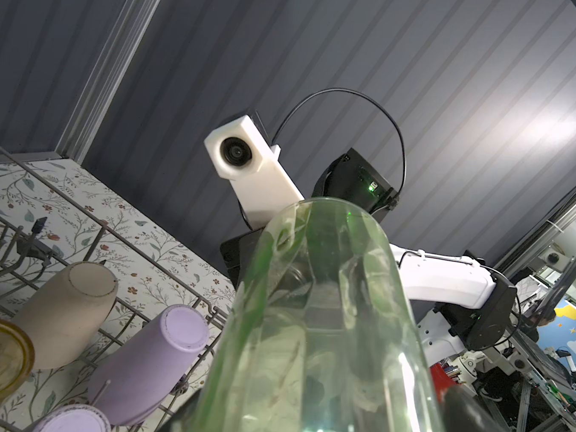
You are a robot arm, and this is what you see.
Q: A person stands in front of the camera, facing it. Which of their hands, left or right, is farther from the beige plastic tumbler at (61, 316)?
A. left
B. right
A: A.
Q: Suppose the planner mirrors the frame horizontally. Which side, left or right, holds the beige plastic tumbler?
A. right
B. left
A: A.
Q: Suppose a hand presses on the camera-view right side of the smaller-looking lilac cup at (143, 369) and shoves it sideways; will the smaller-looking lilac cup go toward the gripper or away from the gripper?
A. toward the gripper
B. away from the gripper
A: B.
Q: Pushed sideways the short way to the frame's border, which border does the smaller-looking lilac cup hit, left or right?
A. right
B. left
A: B.
